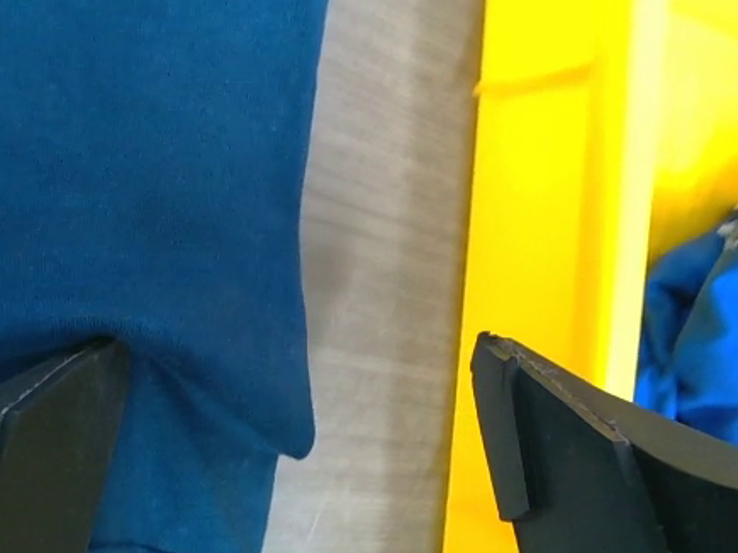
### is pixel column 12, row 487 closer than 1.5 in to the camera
no

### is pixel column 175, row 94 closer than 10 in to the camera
yes

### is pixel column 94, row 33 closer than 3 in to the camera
no

